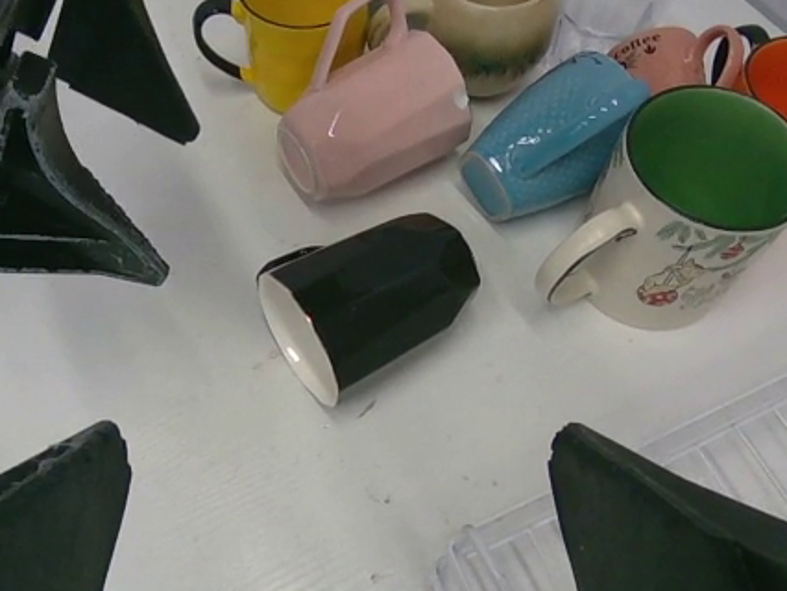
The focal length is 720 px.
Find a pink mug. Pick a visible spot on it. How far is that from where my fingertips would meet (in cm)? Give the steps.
Where the fingertips would meet: pixel (339, 439), depth: about 14.9 cm
Pink mug: pixel (374, 119), depth: about 44.3 cm
Ahead = object depth - fingertip depth = 44.3 - 14.9 = 29.4 cm
Right of the fingertips: about 1.9 cm
Down from the fingertips: about -16.3 cm
Distance = sqrt(ahead^2 + right^2 + down^2) = sqrt(29.4^2 + 1.9^2 + (-16.3)^2) = 33.7 cm
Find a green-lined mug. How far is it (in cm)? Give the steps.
Location: (706, 178)
Opposite edges: (621, 321), (755, 101)
Span in pixels = sqrt((755 - 621)^2 + (321 - 101)^2) = 258 px
True span: about 14.4 cm
Depth = focal length * true span / span in pixels = 720 * 14.4 / 258 = 40.2 cm
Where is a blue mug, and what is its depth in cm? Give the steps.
Location: (547, 146)
Opposite edges: (484, 212), (625, 71)
Span in pixels = sqrt((625 - 484)^2 + (212 - 71)^2) = 199 px
True span: about 12.0 cm
Depth = focal length * true span / span in pixels = 720 * 12.0 / 199 = 43.4 cm
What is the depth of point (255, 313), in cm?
46.3
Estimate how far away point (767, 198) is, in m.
0.401
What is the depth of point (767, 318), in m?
0.465
